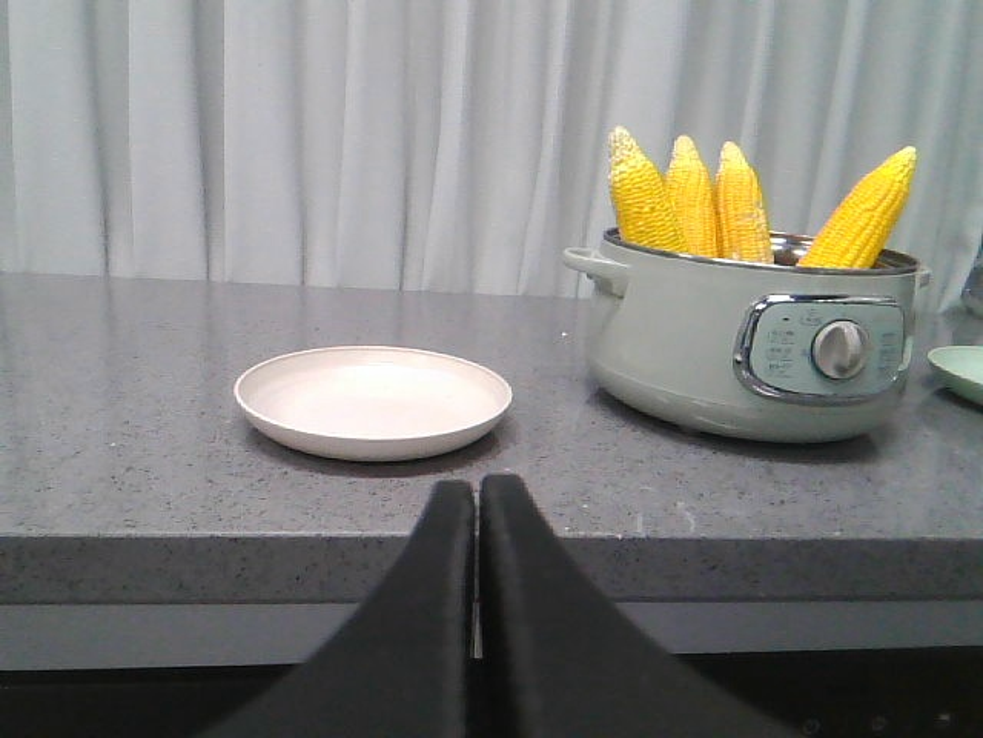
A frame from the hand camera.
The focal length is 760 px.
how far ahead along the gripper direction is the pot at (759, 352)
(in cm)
36.3cm

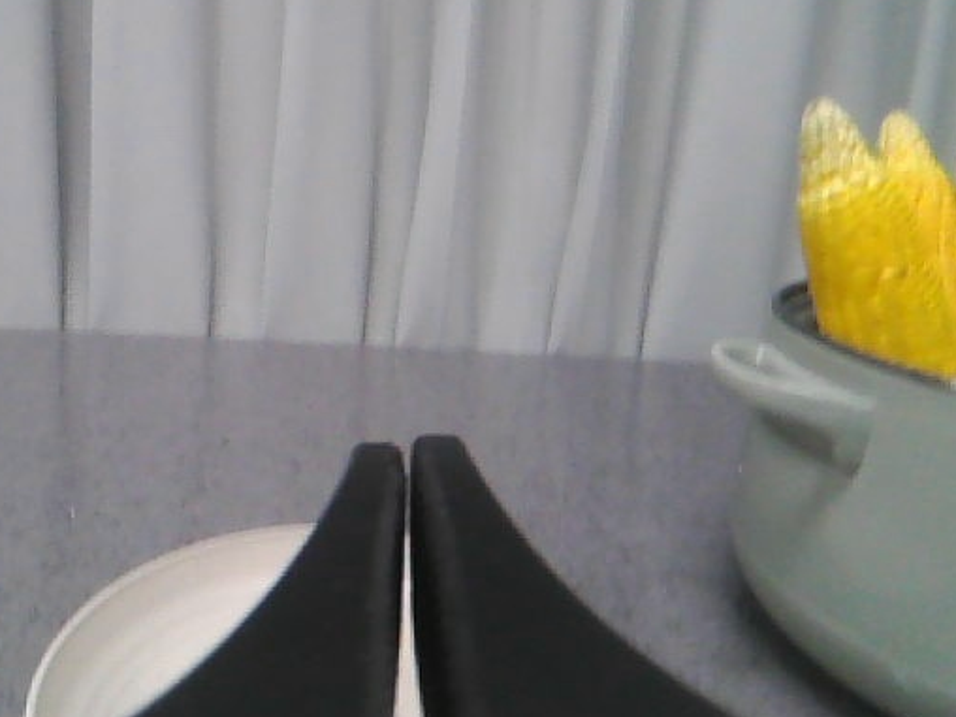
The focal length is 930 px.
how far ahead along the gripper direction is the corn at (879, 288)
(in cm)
22.9cm

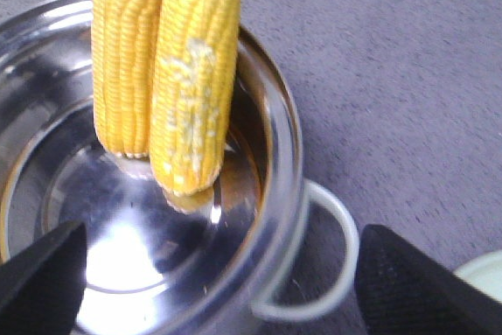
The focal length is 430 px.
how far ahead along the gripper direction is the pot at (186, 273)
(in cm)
14.7cm

